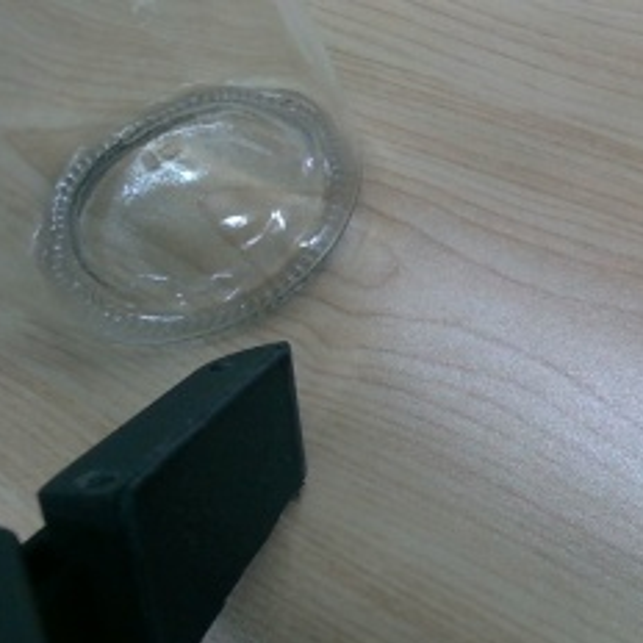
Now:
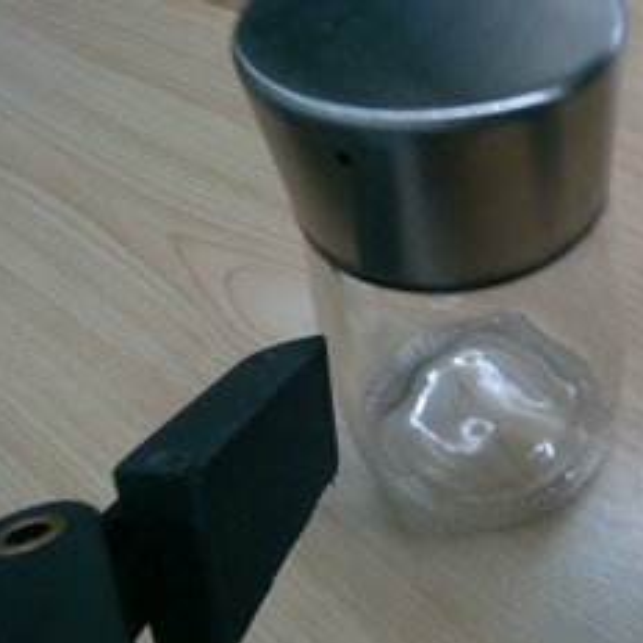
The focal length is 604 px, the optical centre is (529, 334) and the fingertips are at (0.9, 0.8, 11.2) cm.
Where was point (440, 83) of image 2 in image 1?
out of view
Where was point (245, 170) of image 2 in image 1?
out of view
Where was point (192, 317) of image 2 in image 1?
out of view
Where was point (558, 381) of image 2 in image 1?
[288, 144]
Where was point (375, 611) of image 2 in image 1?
[31, 461]
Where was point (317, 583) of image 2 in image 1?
out of view
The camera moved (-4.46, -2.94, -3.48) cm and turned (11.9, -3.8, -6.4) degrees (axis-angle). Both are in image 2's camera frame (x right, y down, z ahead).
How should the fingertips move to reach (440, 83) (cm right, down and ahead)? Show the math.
Same point in image 1: out of view, so can't triangulate
Depth by eye ~ 6.8 cm
Right of the camera = (x - centre x) * depth / focal length = (440 - 529) * 6.8 / 604 = -1.0 cm
Down from the camera = (y - centre y) * depth / focal length = (83 - 334) * 6.8 / 604 = -2.8 cm
From the fingertips = (right, down, depth) - fingertips = (-1.0, -2.8, 6.8) - (0.9, 0.8, 11.2) = (-1.9, -3.6, -4.4) cm
If I closed now, would that point be between the fingertips? no
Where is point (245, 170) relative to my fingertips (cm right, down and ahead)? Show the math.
Same point in image 1: out of view, so can't triangulate
Depth by eye ~ 22.3 cm
Right of the camera = (x - centre x) * depth / focal length = (245 - 529) * 22.3 / 604 = -10.5 cm
Down from the camera = (y - centre y) * depth / focal length = (170 - 334) * 22.3 / 604 = -6.1 cm
From the fingertips = (right, down, depth) - fingertips = (-10.5, -6.1, 22.3) - (0.9, 0.8, 11.2) = (-11.4, -6.9, 11.1) cm
If I closed now, would that point be between the fingertips? no
